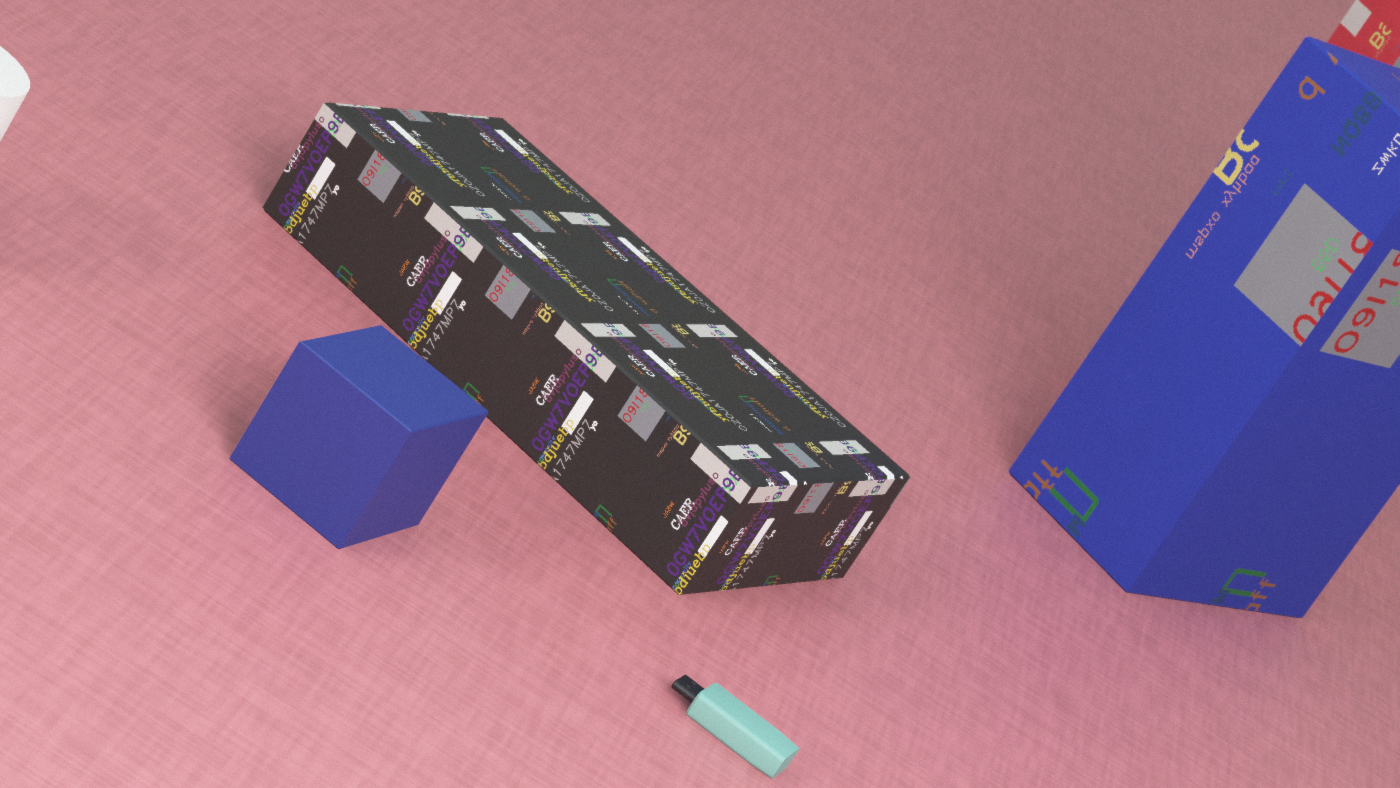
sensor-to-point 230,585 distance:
34.1 inches
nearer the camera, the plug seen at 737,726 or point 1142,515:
the plug seen at 737,726
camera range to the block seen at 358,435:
35.7 inches
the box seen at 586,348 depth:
39.9 inches
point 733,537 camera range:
39.4 inches
